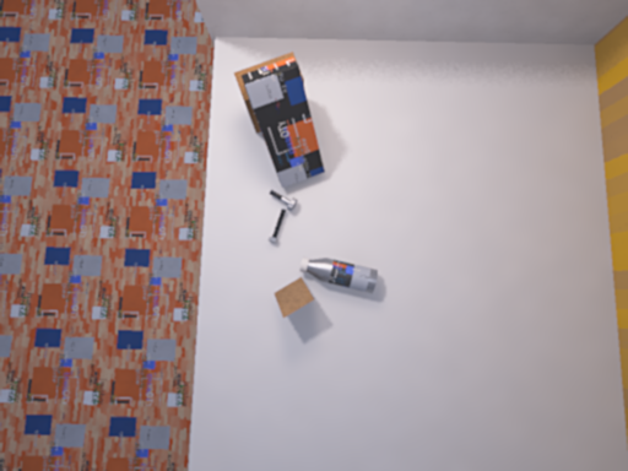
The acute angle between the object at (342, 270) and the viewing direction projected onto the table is 77°.
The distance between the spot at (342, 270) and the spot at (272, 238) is 15.9 cm.
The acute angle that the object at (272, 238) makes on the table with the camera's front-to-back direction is 18°.
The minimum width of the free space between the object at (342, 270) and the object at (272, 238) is 6.2 cm.
